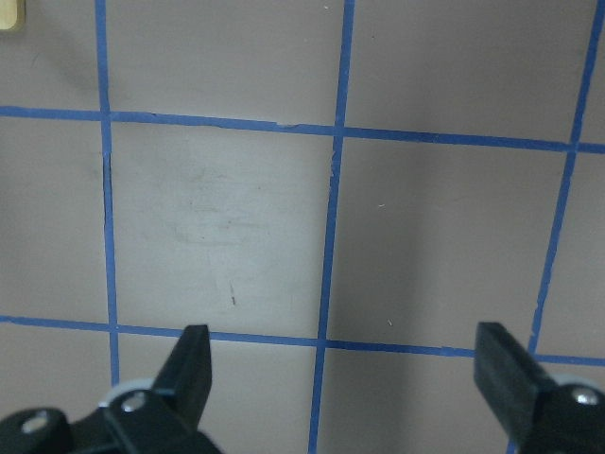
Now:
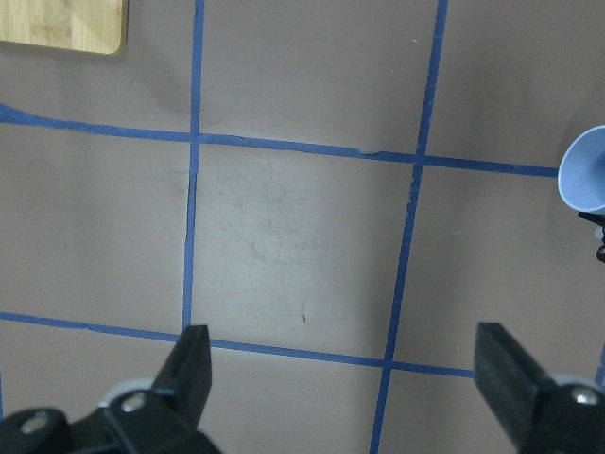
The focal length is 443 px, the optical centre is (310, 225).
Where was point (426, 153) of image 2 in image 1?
[345, 125]
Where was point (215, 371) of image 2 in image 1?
[145, 359]
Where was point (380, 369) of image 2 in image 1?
[314, 348]
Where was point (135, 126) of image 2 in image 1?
[42, 106]
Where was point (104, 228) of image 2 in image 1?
[18, 215]
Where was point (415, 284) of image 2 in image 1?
[343, 260]
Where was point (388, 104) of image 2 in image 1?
[304, 74]
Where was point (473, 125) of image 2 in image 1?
[391, 93]
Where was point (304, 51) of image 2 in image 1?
[213, 21]
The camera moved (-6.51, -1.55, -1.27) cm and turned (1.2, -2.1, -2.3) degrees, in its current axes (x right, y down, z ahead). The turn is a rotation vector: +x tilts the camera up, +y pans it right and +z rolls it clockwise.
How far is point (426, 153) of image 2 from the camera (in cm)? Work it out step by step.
Same point in image 1: (345, 125)
Lens distortion: small
Corrected for the turn = (345, 125) rotated by (-1.2, 2.1, 2.3) degrees = (365, 136)
Disparity in x = 365 - 426 = -61 px
Pixels from centre = 365 - 310 = 55 px
Depth = (focal length · move right - pixels from centre · move ahead) / disparity = (443 · (-6.51) - 55 · (-1.27)) / (-61) = (-2883.93 - (-69.85)) / (-61) = -2814.08 / (-61) = 46.1 cm
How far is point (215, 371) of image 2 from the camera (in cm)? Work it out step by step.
Same point in image 1: (145, 359)
Lens distortion: small
Corrected for the turn = (145, 359) rotated by (-1.2, 2.1, 2.3) degrees = (157, 361)
Disparity in x = 157 - 215 = -58 px
Pixels from centre = 157 - 310 = -153 px
Depth = (focal length · move right - pixels from centre · move ahead) / disparity = (443 · (-6.51) - (-153) · (-1.27)) / (-58) = (-2883.93 - 194.31) / (-58) = -3078.24 / (-58) = 53.1 cm
